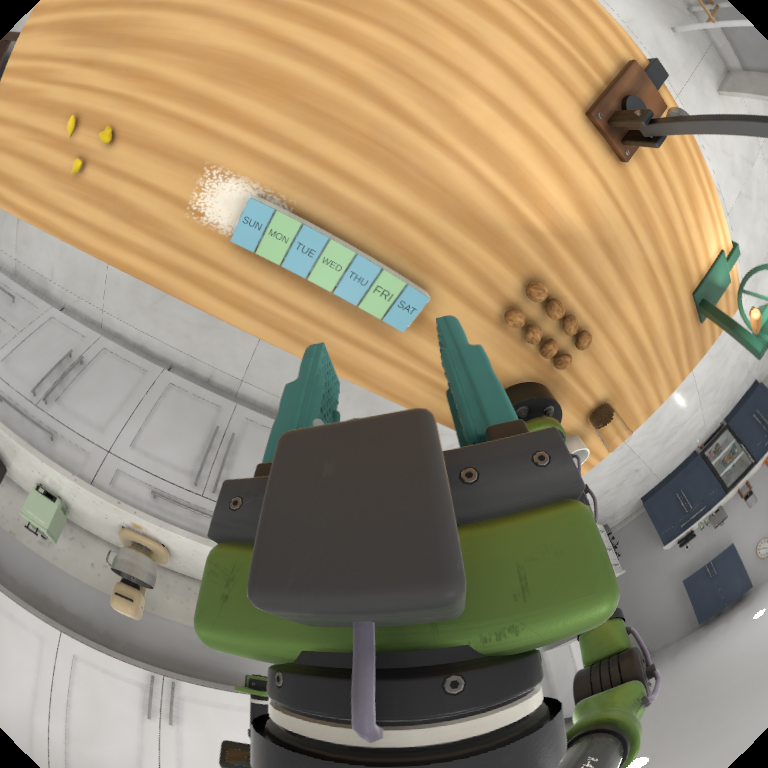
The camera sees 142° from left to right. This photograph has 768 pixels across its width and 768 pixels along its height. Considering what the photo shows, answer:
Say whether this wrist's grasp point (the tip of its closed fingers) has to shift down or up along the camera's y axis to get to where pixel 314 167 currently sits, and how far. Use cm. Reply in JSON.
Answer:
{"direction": "up", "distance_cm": 24.9}

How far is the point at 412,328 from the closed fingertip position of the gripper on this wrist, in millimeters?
312

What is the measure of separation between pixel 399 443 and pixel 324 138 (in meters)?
0.393

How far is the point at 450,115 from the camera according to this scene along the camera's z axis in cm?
27.4

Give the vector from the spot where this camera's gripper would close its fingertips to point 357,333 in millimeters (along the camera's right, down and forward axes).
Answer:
(-40, -59, 301)

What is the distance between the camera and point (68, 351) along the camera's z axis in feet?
3.207

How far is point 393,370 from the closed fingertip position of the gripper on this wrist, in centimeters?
34.7

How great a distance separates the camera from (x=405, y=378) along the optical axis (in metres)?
0.515

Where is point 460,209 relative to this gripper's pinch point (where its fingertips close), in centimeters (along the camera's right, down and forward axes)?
(9.9, -21.2, 19.6)

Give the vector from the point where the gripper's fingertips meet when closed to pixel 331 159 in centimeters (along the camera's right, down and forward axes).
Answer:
(-6.4, -25.6, 14.8)

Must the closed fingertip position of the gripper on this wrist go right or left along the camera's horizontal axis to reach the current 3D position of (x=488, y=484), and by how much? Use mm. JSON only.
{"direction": "right", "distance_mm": 23}

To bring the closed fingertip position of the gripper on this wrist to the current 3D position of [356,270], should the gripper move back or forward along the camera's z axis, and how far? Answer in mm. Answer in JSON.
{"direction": "forward", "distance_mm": 213}

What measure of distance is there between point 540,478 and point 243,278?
436 mm

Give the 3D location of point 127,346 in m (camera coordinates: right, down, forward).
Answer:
(-1.457, -0.213, 1.334)

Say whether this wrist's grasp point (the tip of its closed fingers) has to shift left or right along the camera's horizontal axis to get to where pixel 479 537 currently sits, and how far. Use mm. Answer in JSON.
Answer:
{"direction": "right", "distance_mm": 18}

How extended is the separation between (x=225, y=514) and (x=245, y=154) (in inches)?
16.04

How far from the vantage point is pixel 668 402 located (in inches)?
79.13

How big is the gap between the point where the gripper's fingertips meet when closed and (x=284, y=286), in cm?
30.7

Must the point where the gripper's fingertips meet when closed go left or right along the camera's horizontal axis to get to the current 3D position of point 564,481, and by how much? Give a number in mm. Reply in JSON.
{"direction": "right", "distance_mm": 39}

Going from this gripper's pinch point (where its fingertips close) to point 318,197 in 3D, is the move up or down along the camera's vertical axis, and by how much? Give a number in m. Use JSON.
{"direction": "up", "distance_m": 0.217}
